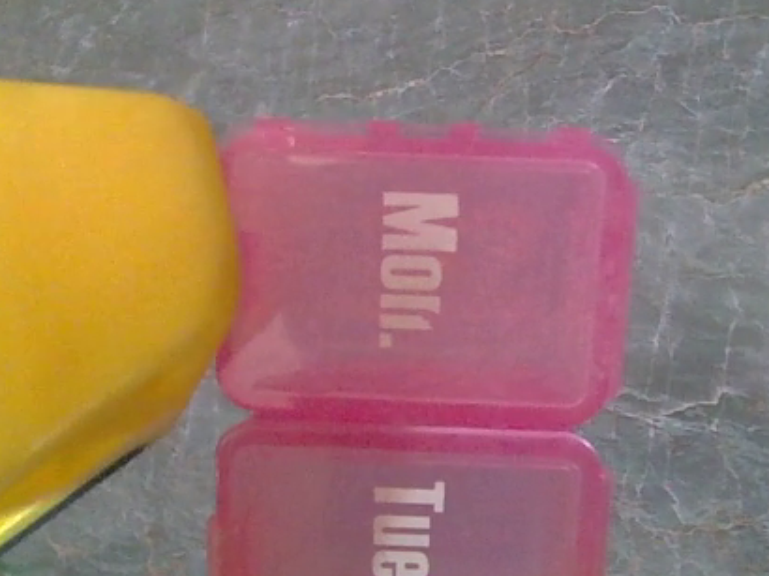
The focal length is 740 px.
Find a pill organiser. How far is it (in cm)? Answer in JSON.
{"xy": [437, 274], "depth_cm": 6.9}
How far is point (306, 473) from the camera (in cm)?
7.2
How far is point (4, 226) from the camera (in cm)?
5.4
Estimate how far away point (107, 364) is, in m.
0.06
